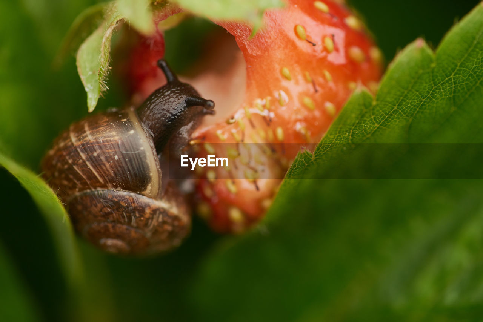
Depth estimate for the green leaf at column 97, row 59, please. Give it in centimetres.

7.4 cm

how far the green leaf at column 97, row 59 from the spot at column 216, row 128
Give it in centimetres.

2.0 cm

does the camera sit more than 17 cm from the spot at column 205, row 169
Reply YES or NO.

NO

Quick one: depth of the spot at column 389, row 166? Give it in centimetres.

9.2 cm

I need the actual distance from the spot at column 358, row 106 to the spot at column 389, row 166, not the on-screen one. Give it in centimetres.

1.6 cm

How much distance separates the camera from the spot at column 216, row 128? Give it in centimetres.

8.7 cm

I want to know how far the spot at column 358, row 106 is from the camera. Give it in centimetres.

7.9 cm

